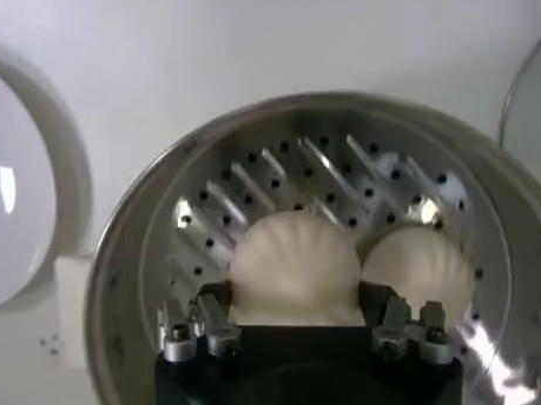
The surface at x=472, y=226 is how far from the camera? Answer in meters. 0.277 meters
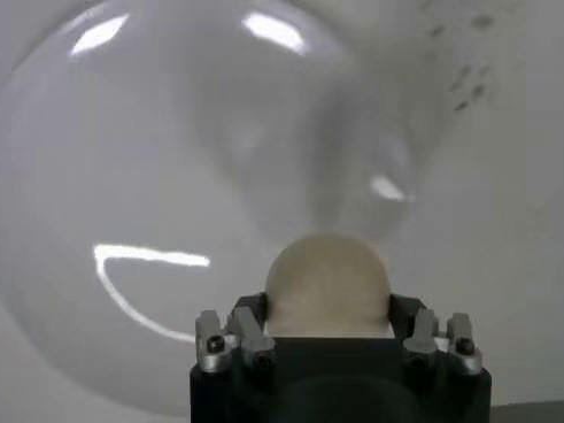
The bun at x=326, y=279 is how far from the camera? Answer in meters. 0.212 meters
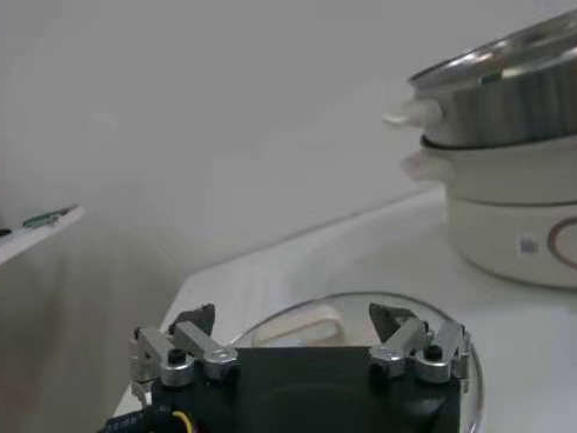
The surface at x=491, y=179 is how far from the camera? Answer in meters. 0.361 meters
